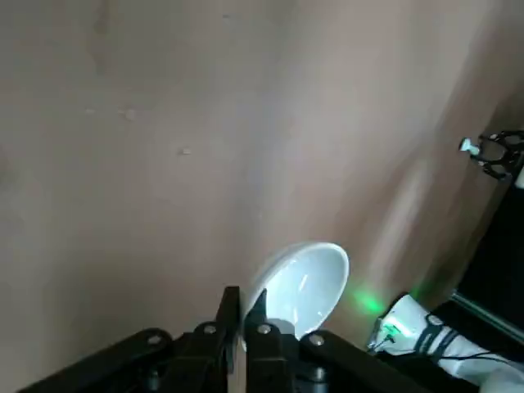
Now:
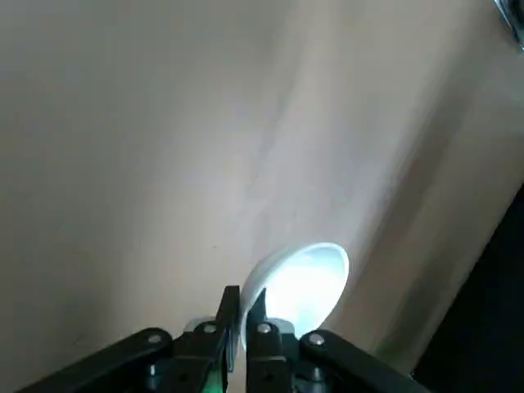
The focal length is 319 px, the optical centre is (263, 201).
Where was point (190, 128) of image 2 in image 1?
[314, 114]
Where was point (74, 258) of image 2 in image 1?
[242, 232]
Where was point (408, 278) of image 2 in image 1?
[458, 207]
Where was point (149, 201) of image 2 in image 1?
[287, 178]
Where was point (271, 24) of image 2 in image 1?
[368, 11]
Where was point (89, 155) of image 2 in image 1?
[252, 151]
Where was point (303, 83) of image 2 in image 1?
[388, 56]
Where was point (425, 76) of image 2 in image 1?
[480, 21]
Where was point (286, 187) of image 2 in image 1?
[374, 147]
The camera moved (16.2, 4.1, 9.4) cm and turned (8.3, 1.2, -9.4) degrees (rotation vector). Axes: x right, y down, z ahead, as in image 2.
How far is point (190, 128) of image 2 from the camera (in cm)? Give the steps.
Match in image 1: (314, 114)
Lens distortion: small
Corrected for the turn = (314, 114) rotated by (-8.3, -1.2, 9.4) degrees = (315, 171)
Disparity in x = 315 - 190 = 125 px
Pixels from centre = 315 - 263 = 52 px
Depth = (focal length * move right - pixels from centre * move ahead) / disparity = (319 * 16.2 - 52 * 9.4) / 125 = (5167.8 - 488.8) / 125 = 4679 / 125 = 37.4 cm
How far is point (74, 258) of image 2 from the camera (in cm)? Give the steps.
Match in image 1: (242, 232)
Lens distortion: small
Corrected for the turn = (242, 232) rotated by (-8.3, -1.2, 9.4) degrees = (226, 275)
Disparity in x = 226 - 74 = 152 px
Pixels from centre = 226 - 263 = -37 px
Depth = (focal length * move right - pixels from centre * move ahead) / disparity = (319 * 16.2 - (-37) * 9.4) / 152 = (5167.8 - (-347.8)) / 152 = 5515.6 / 152 = 36.3 cm
